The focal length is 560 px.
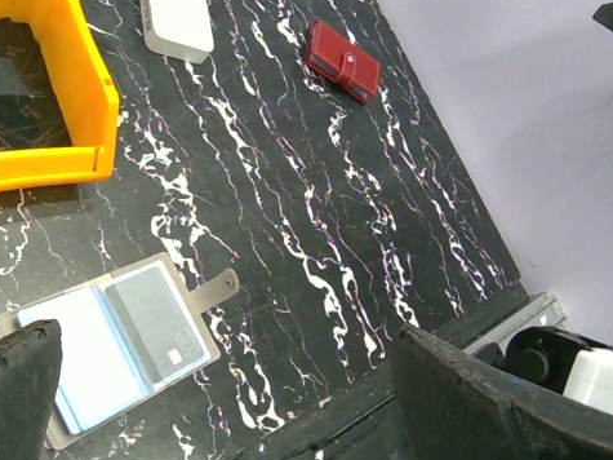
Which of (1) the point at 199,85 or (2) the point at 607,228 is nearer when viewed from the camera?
(1) the point at 199,85

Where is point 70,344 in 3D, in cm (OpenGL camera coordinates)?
(-16.9, -8.1, -37.7)

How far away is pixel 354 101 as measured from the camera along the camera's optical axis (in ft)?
2.477

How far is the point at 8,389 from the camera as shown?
106mm

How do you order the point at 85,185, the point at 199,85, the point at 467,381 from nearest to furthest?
the point at 467,381 < the point at 85,185 < the point at 199,85

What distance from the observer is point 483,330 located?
2.422ft

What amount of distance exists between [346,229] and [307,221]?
0.184ft

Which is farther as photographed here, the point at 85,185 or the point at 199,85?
the point at 199,85

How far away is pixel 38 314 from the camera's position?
372 mm

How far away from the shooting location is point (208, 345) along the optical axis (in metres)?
0.464

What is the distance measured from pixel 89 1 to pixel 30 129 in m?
0.177

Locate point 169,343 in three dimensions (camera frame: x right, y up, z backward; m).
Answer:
(-0.111, -0.092, -0.439)

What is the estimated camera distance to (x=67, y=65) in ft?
1.451

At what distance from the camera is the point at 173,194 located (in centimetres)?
51.1

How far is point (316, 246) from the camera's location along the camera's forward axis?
60.5 centimetres

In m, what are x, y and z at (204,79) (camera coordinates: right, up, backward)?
(-0.110, 0.160, -0.598)

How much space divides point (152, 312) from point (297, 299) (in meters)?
0.165

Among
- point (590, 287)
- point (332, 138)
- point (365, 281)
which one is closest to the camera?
point (365, 281)

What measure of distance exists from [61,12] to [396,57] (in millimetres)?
554

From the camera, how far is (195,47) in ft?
1.896

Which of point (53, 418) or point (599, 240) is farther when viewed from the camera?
point (599, 240)

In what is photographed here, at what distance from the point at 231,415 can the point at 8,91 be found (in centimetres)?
32.6

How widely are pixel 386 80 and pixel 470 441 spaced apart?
768 millimetres
